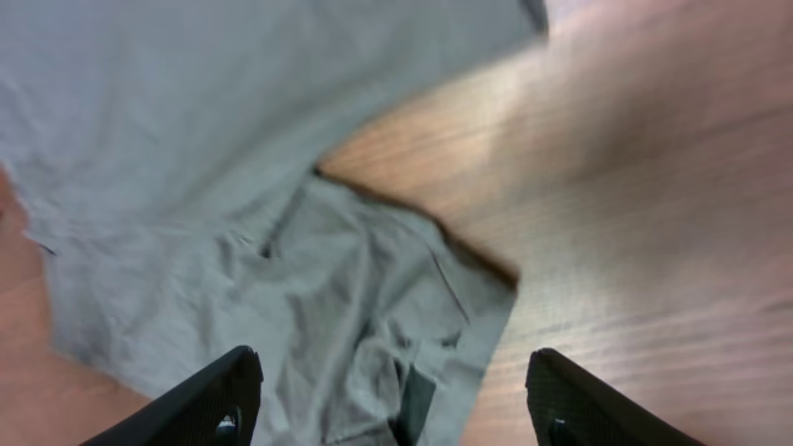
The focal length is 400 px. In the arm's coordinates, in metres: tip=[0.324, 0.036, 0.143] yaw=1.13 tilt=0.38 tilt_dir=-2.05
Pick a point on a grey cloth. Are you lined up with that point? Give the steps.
Grey cloth: at (180, 100)
Where the gripper would land: (495, 180)
Gap right in the image: about -0.237 m
Gap up in the image: about 0.032 m
Image right, in the arm's axes = (cos(yaw), sin(yaw)) = (cos(1.13), sin(1.13)) = (0.427, 0.904)
Image up, in the arm's axes = (-sin(yaw), cos(yaw)) = (-0.904, 0.427)
Move = gap right * image right + gap up * image up = -0.237 * (0.427, 0.904) + 0.032 * (-0.904, 0.427) = (-0.130, -0.201) m
New position = tip + move = (0.324, 0.036) + (-0.130, -0.201) = (0.194, -0.165) m
Length of the move = sqrt((-0.130)^2 + (-0.201)^2) = 0.239 m
Lined up (within 0.02 m)? 0.239 >= 0.02, so no
